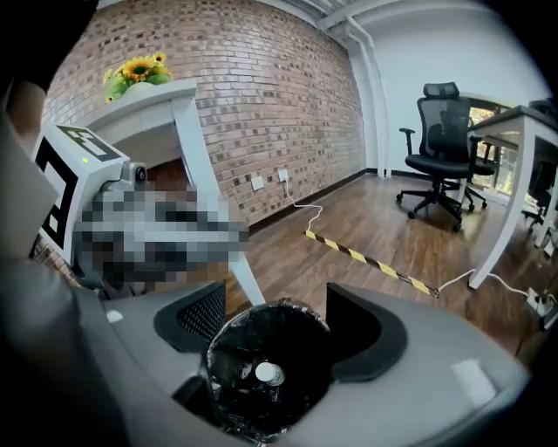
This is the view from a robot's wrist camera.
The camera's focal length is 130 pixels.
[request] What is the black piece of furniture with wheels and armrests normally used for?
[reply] It is normally used for sitting at a desk.
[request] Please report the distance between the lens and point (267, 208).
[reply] 102.0 centimeters
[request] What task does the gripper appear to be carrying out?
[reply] The gripper appears to be handling or positioned over a bin lined with a black bag, possibly to dispose of something.
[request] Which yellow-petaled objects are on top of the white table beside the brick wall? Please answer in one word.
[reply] Sunflowers
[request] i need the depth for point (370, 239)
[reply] 68.0 centimeters
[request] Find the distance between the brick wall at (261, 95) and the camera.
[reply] 73.0 centimeters
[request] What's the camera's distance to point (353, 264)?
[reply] 56.6 centimeters
